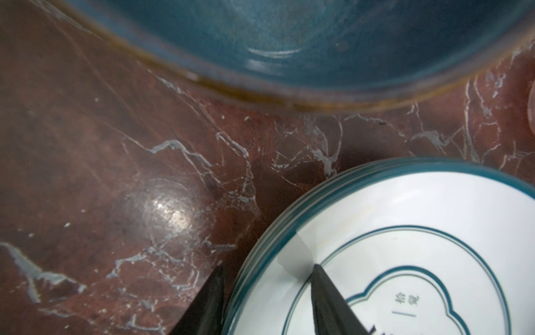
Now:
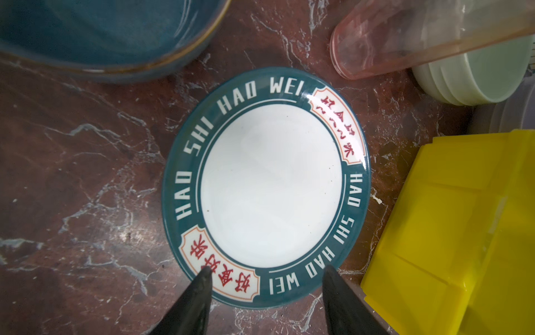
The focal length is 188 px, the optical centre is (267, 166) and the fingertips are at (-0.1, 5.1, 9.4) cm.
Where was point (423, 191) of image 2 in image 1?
out of view
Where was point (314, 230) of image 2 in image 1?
out of view
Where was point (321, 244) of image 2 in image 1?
out of view
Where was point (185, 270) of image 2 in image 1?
out of view
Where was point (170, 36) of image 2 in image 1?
[321, 34]
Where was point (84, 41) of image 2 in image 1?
[205, 22]
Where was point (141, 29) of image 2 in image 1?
[285, 16]
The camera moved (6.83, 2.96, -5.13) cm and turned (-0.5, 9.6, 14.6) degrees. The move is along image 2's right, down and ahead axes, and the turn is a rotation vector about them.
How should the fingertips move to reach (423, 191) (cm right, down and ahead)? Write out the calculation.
In image 1: out of view, so can't triangulate
Estimated depth ≈ 24.2 cm
Right of the camera ≈ 20.1 cm
Down from the camera ≈ 3.0 cm
Offset = (right, down, depth) - fingertips = (20.1, 3.0, 24.2) - (-0.1, 5.1, 9.4) = (20.2, -2.1, 14.8) cm
Would closing now pinch that exact spot? no
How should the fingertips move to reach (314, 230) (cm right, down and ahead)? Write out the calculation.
In image 1: out of view, so can't triangulate
Estimated depth ≈ 20.3 cm
Right of the camera ≈ 5.1 cm
Down from the camera ≈ 6.4 cm
Offset = (right, down, depth) - fingertips = (5.1, 6.4, 20.3) - (-0.1, 5.1, 9.4) = (5.2, 1.3, 10.9) cm
Would closing now pinch that exact spot? no
